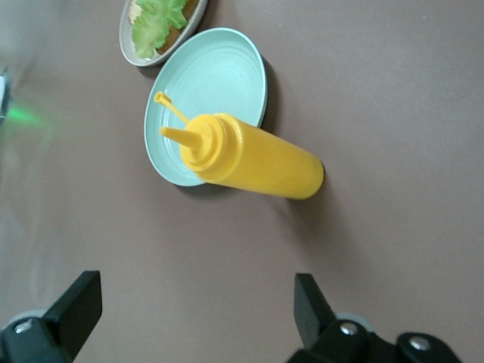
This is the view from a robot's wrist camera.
The sideways direction that takes the gripper toward the lettuce leaf is left.
Sliding the yellow mustard bottle over to the mint-green plate at (214, 75) would move it in the image in this vertical direction: up.
To avoid the yellow mustard bottle, the gripper should sidestep left.
Sliding the lettuce leaf over to the mint-green plate at (214, 75) would move it in the image in this vertical direction: down.
the depth move for the lettuce leaf to reach the yellow mustard bottle, relative to the camera, is closer
toward the mint-green plate at (214, 75), the camera-relative depth direction for the yellow mustard bottle: farther
